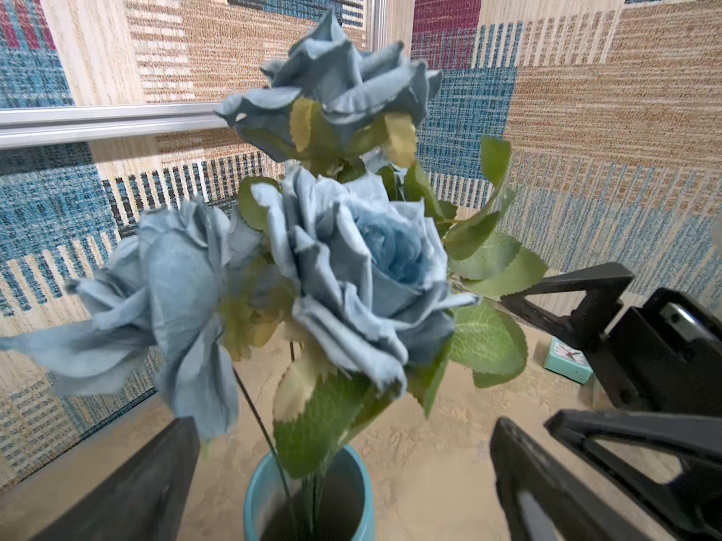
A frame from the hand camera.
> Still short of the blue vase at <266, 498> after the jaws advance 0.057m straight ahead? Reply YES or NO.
NO
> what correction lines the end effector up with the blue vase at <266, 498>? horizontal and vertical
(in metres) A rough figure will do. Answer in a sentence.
Aiming the tool tip at the blue vase at <266, 498> without moving forward requires 0.04m left and 0.11m down.
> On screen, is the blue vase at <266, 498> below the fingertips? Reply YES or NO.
YES.
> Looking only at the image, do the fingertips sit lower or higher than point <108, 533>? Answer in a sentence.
The fingertips are higher in the image.
